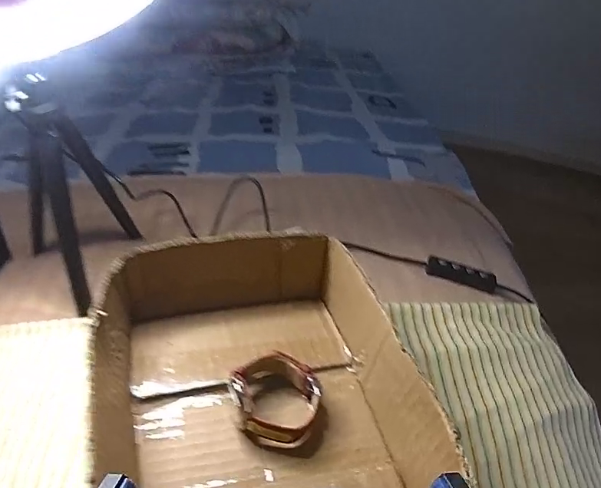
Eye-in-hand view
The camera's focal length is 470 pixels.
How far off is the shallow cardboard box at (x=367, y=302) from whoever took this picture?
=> 0.309 metres
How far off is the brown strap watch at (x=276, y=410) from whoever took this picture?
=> 0.290 metres
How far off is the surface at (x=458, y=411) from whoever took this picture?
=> 0.298 metres
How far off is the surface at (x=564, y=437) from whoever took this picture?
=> 0.285 metres
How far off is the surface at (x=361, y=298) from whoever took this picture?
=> 0.317 metres
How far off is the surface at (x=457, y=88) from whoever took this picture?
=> 1.602 metres
